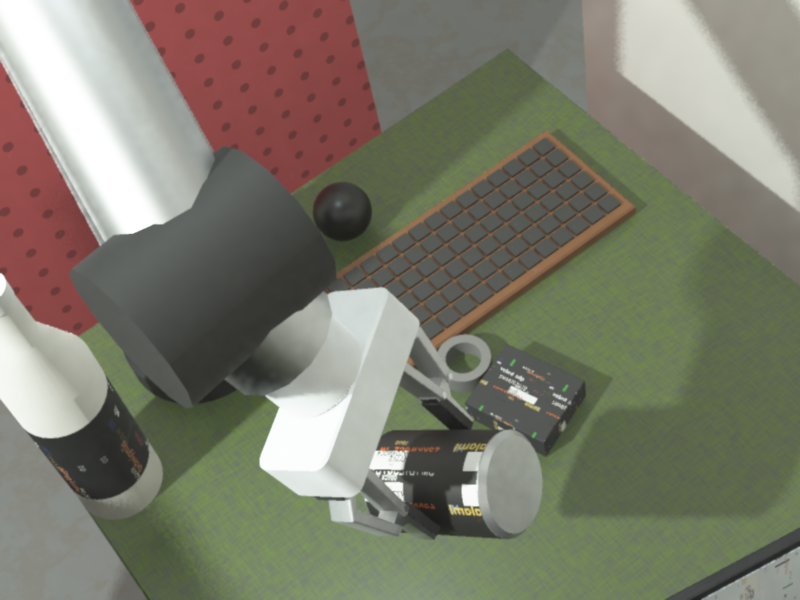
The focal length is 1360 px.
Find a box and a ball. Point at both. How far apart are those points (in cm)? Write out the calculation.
Box: pixel (526, 398), depth: about 115.4 cm
Ball: pixel (342, 211), depth: about 126.8 cm
Offset in the image plane: about 23.2 cm
Depth offset = 126.8 - 115.4 = 11.4 cm
Total distance = sqrt(offset in the image plane^2 + depth offset^2) = sqrt(23.2^2 + 11.4^2) = 25.8 cm
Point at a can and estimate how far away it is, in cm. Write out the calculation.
Location: (463, 479)
Edges: (456, 430), (456, 535)
Apparent size = 535 - 430 = 105 px
True size: about 7.1 cm
Distance from the camera = focal length * true size / apparent size = 1360 * 7.1 / 105 = 92.0 cm
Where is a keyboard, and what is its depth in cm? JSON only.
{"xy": [491, 239], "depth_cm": 126.6}
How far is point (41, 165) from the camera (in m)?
1.62
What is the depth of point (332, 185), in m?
1.28
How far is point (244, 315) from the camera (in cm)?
75.5
